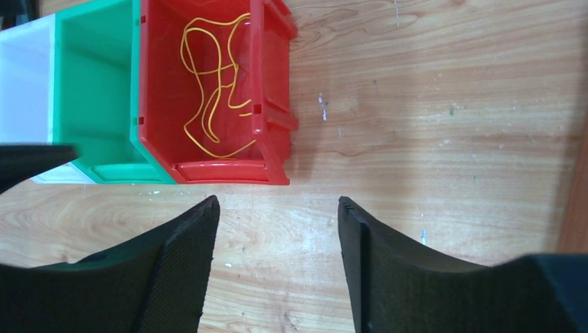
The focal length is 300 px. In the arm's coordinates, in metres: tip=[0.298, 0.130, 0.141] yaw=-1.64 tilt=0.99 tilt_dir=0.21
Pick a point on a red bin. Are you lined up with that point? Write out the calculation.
Red bin: at (262, 123)
Where the gripper would land if it went straight down: (340, 195)
Offset right in the picture ≈ -0.038 m
Offset up in the picture ≈ 0.054 m
Picture right, in the arm's axes = (cos(yaw), sin(yaw)) = (cos(-1.64), sin(-1.64)) = (-0.069, -0.998)
Picture up, in the arm's axes = (-sin(yaw), cos(yaw)) = (0.998, -0.069)
Move = offset right * picture right + offset up * picture up = -0.038 * (-0.069, -0.998) + 0.054 * (0.998, -0.069) = (0.057, 0.034) m
Target = tip + move = (0.298, 0.130) + (0.057, 0.034) = (0.355, 0.164) m
Distance to move = sqrt(0.057^2 + 0.034^2) = 0.066 m
Lined up (within 0.02 m)? 0.066 >= 0.02, so no
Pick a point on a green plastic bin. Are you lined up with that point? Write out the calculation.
Green plastic bin: at (96, 27)
Where the gripper would land if it went straight down: (340, 195)
Offset right in the picture ≈ -0.246 m
Offset up in the picture ≈ 0.175 m
Picture right, in the arm's axes = (cos(yaw), sin(yaw)) = (cos(-1.64), sin(-1.64)) = (-0.069, -0.998)
Picture up, in the arm's axes = (-sin(yaw), cos(yaw)) = (0.998, -0.069)
Move = offset right * picture right + offset up * picture up = -0.246 * (-0.069, -0.998) + 0.175 * (0.998, -0.069) = (0.192, 0.233) m
Target = tip + move = (0.298, 0.130) + (0.192, 0.233) = (0.490, 0.363) m
Distance to move = sqrt(0.192^2 + 0.233^2) = 0.302 m
Lined up (within 0.02 m)? 0.302 >= 0.02, so no
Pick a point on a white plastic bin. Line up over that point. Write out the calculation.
White plastic bin: at (27, 41)
Where the gripper would land if it went straight down: (340, 195)
Offset right in the picture ≈ -0.354 m
Offset up in the picture ≈ 0.177 m
Picture right, in the arm's axes = (cos(yaw), sin(yaw)) = (cos(-1.64), sin(-1.64)) = (-0.069, -0.998)
Picture up, in the arm's axes = (-sin(yaw), cos(yaw)) = (0.998, -0.069)
Move = offset right * picture right + offset up * picture up = -0.354 * (-0.069, -0.998) + 0.177 * (0.998, -0.069) = (0.201, 0.341) m
Target = tip + move = (0.298, 0.130) + (0.201, 0.341) = (0.499, 0.471) m
Distance to move = sqrt(0.201^2 + 0.341^2) = 0.396 m
Already lined up (within 0.02 m)? 0.396 >= 0.02, so no
